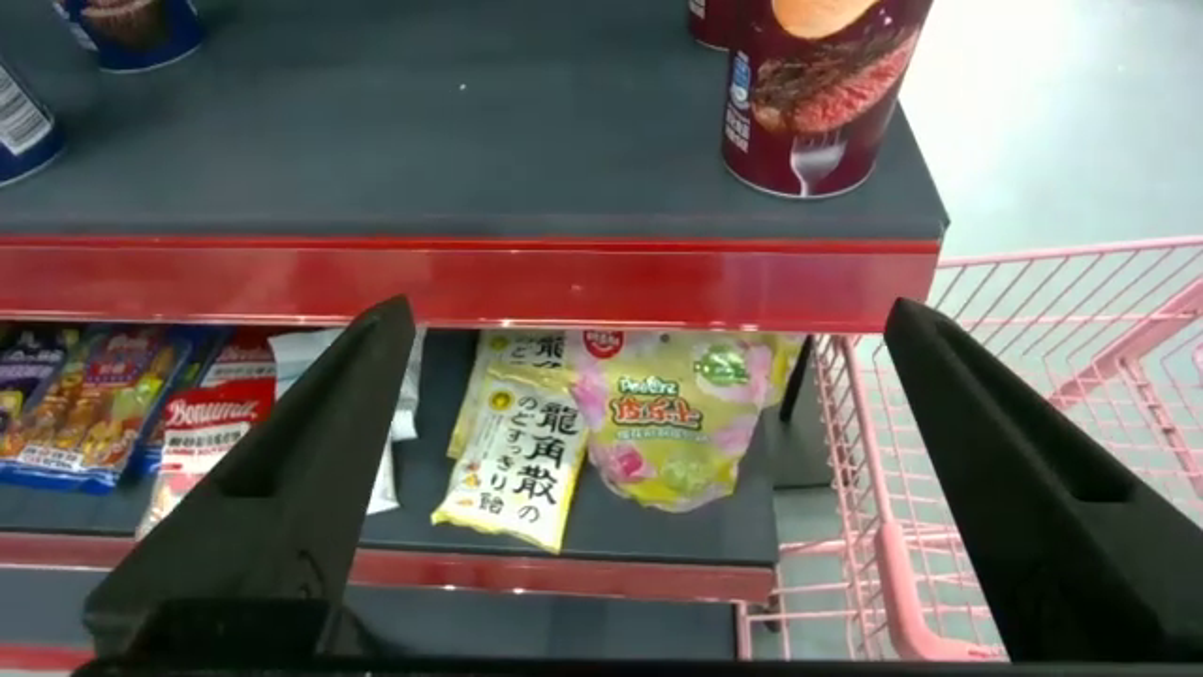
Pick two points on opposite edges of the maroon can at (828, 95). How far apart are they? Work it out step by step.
True size ≈ 6.1 cm
Endpoints: (729, 86), (896, 102)
Size in pixels = √((896 - 729)² + (102 - 86)²) = 168 px
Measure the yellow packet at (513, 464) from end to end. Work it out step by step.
True size ≈ 15.9 cm
Endpoints: (496, 533), (534, 384)
Size in pixels = √((534 - 496)² + (533 - 384)²) = 154 px
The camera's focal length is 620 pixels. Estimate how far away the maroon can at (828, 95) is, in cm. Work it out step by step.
Depth = focal length × true size / size in pixels = 620 × 6.1 / 168 = 22.5 cm
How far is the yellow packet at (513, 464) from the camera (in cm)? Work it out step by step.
Depth = focal length × true size / size in pixels = 620 × 15.9 / 154 = 64.0 cm
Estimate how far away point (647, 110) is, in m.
0.30
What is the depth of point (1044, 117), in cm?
186.2
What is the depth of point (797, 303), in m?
0.25
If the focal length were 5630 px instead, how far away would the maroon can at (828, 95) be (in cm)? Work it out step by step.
Depth = focal length × true size / size in pixels = 5630 × 6.1 / 168 = 204.4 cm
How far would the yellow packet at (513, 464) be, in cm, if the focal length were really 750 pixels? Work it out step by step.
Depth = focal length × true size / size in pixels = 750 × 15.9 / 154 = 77.4 cm
